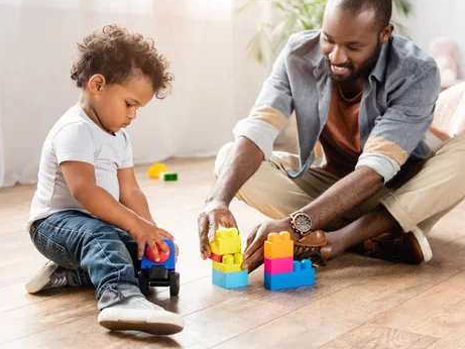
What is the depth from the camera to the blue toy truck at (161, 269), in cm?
147.9
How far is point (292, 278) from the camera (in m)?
1.568
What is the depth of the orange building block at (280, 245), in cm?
151.9
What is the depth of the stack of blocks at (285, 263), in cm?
154.1
